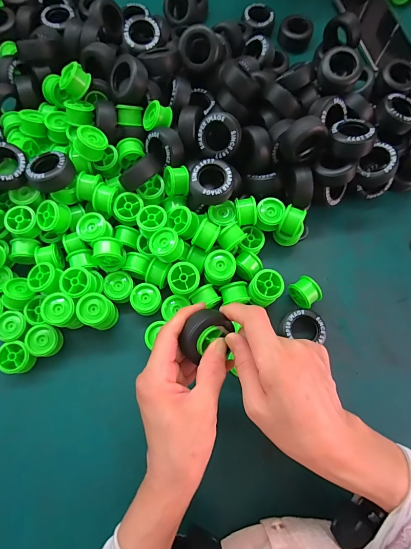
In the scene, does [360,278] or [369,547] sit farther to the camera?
[360,278]

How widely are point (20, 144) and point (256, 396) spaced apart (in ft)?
1.234

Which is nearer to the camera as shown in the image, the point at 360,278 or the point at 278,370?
the point at 278,370

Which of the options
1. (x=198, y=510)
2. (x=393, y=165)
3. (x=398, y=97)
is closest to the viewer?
(x=198, y=510)

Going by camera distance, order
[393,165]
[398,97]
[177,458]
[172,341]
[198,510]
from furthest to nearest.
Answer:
1. [398,97]
2. [393,165]
3. [198,510]
4. [172,341]
5. [177,458]

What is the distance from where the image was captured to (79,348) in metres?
0.364

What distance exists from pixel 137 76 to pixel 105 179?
120 mm

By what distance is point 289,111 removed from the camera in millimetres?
369

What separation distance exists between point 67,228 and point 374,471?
37.3 centimetres

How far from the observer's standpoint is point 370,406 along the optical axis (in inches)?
14.48

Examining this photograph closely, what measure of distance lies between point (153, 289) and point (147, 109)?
0.215 m

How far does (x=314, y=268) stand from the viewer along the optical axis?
40.4cm

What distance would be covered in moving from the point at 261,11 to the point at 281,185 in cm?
29.6

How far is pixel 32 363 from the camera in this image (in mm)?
341

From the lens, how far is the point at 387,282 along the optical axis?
402 millimetres

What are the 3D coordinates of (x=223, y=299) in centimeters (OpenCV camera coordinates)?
(2.0, 2.9, 36.4)

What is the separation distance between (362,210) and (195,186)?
8.85 inches

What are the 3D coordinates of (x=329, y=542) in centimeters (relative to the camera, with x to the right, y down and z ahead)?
(9.7, 21.1, 24.8)

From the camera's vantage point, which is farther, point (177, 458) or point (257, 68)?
point (257, 68)

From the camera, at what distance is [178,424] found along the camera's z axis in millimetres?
238

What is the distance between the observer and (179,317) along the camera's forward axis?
0.277 meters

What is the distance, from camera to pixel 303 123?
35.0 centimetres

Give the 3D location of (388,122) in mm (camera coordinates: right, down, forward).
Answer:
(232, -192, 414)
